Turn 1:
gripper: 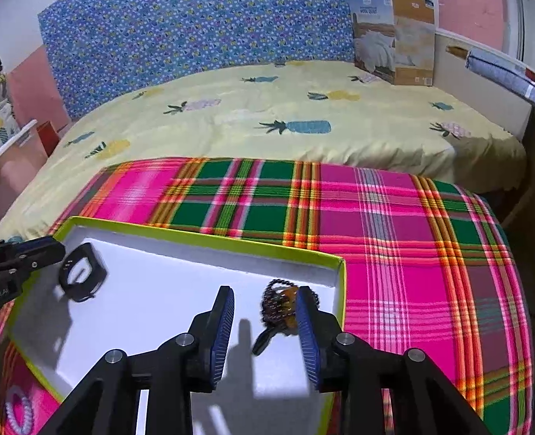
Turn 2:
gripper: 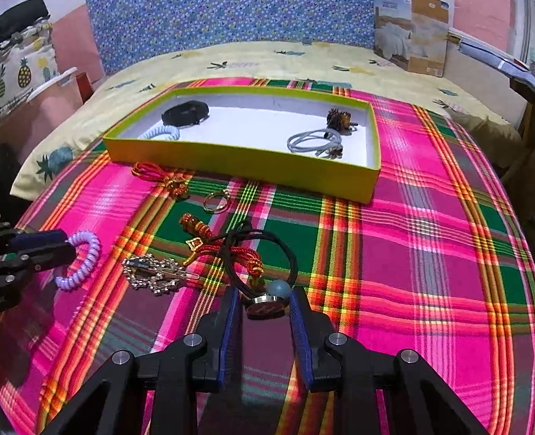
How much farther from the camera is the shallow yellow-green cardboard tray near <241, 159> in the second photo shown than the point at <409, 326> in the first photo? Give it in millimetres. 49 mm
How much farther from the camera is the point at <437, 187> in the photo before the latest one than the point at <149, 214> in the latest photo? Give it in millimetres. 55 mm
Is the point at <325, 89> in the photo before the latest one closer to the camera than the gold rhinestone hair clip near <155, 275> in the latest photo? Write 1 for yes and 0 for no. 0
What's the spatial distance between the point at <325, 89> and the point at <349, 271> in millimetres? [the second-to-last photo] Roughly 815 mm
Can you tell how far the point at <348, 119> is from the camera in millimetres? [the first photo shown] Roughly 556 mm
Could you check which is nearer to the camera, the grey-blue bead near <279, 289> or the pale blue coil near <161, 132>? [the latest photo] The grey-blue bead
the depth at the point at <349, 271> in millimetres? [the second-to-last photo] Roughly 173 mm
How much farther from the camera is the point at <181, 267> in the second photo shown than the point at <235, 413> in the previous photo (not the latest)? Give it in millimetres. 38 mm
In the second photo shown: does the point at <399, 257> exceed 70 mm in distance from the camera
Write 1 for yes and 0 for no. 1
